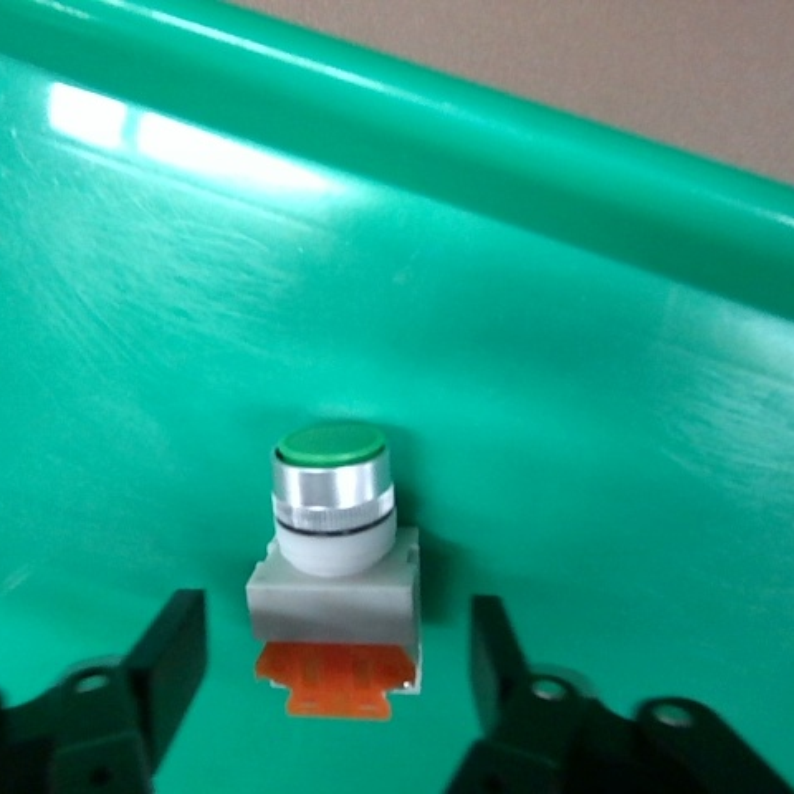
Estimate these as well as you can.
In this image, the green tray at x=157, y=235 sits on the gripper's left.
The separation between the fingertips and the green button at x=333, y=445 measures 0.06 meters.
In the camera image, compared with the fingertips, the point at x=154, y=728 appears lower.
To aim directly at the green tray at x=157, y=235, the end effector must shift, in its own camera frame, up.
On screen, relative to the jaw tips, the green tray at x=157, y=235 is higher.
